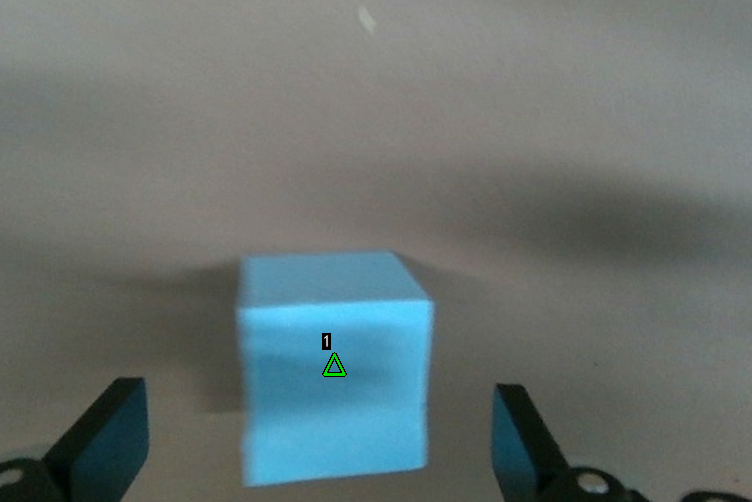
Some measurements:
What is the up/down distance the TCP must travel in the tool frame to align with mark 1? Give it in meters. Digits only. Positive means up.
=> 0.008
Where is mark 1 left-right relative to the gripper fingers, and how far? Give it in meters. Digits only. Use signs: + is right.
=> 0.003
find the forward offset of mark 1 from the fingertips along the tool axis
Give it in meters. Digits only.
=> 0.019
